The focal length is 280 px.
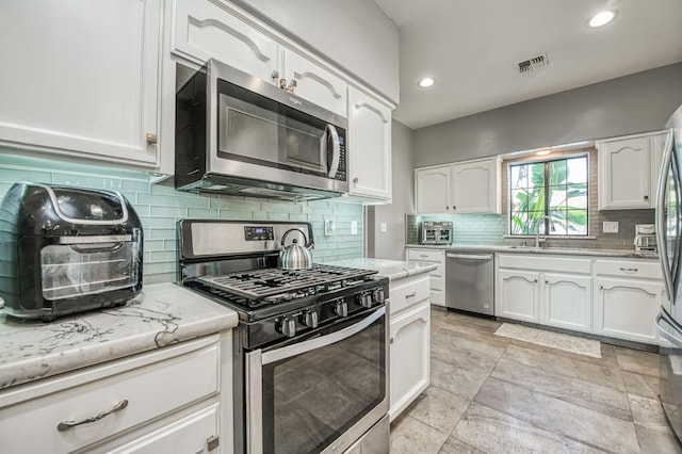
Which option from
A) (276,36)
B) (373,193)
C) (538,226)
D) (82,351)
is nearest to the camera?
(82,351)

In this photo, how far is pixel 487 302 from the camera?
133 inches

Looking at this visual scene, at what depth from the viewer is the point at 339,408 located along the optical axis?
45.5 inches

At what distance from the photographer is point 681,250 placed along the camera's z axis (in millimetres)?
1436

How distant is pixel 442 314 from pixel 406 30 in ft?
10.3

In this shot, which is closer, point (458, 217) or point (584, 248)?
point (584, 248)

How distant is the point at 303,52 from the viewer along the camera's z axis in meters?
1.49

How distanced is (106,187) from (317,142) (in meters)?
0.91

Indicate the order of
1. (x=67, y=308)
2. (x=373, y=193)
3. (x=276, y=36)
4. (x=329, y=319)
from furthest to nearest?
(x=373, y=193), (x=276, y=36), (x=329, y=319), (x=67, y=308)

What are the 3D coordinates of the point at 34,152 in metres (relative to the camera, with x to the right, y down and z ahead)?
(-0.91, -0.22, 0.84)

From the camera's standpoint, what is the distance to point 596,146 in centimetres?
309

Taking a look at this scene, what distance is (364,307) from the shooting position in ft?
4.09

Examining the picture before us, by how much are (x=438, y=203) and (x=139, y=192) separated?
12.0 feet

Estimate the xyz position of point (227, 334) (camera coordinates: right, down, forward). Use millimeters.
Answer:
(-345, 326, 858)

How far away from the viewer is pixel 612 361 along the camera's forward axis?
2357 millimetres

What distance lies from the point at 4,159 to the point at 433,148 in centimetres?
418

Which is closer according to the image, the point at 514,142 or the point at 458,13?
the point at 458,13

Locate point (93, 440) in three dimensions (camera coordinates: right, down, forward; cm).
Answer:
(-55, 47, 63)

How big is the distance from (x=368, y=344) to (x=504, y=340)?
7.27ft

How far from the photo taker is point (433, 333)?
3.02 meters

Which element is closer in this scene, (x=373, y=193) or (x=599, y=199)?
(x=373, y=193)

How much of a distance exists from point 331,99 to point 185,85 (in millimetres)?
790

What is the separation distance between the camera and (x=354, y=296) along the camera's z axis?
1.20m
